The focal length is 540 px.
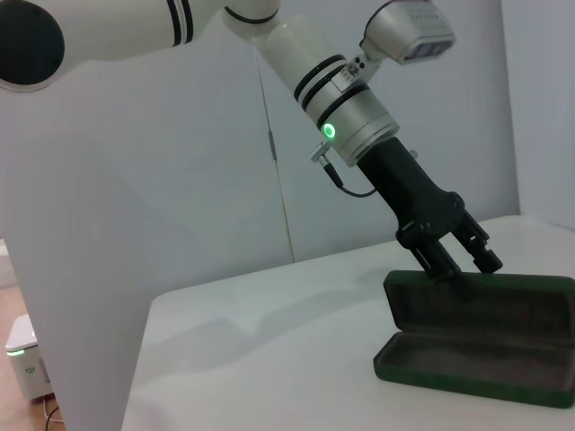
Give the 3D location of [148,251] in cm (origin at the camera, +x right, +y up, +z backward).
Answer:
(-21.0, -5.1, -79.0)

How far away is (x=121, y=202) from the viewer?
762 mm

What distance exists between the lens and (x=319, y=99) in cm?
45.8

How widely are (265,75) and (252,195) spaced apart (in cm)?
17.2

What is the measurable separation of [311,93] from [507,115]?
19.56 inches

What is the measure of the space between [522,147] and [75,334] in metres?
0.714

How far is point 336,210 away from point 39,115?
43.3cm

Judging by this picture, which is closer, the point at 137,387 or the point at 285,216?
the point at 137,387

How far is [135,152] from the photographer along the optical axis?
747 millimetres

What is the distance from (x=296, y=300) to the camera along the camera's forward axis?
0.684 meters

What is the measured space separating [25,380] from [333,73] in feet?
6.141

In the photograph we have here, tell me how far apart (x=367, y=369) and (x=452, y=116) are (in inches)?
18.47

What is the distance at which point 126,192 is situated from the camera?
2.492 feet

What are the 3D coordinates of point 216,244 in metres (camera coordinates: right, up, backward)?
(-0.115, -0.042, -0.815)

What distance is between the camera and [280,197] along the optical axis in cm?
81.6

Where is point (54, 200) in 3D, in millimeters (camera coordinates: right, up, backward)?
(-323, 22, -741)

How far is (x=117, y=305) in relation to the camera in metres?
0.799

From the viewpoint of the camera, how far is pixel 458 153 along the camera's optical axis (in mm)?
848

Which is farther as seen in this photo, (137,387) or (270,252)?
(270,252)

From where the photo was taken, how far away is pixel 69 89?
2.356 feet
